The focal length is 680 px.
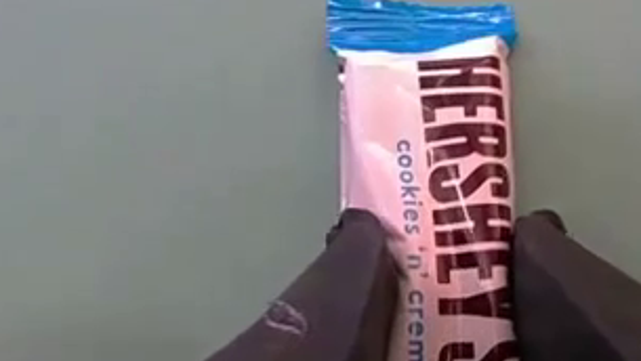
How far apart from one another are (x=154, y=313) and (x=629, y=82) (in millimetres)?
81

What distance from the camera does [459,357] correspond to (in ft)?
0.30

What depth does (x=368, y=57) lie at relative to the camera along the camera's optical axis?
0.10 m

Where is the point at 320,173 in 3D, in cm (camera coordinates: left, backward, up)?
(0.0, -10.7, 0.1)

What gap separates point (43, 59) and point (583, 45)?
8.8cm

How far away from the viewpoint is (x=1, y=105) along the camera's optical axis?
0.12 meters

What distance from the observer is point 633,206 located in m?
0.10

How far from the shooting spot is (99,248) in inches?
4.27

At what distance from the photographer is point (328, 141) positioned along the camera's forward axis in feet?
0.35

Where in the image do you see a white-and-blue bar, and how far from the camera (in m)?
[440,162], 0.097 m

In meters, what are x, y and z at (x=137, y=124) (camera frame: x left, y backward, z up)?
(0.029, -0.112, 0.009)

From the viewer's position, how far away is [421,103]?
3.88 inches

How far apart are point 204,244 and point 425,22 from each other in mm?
48

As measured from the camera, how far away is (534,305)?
8.7cm

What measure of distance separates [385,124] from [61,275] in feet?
0.18
